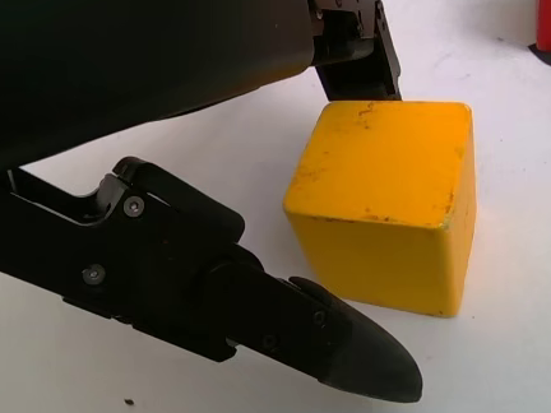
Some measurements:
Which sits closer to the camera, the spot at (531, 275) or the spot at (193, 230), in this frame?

The spot at (193, 230)

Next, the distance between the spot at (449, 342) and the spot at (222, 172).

12.5 centimetres

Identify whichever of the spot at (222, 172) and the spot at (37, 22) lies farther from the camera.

The spot at (222, 172)

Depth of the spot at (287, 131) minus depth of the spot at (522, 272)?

6.8 centimetres

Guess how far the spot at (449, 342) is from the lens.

16.8 centimetres

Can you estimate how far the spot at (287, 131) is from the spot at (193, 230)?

16.0 centimetres

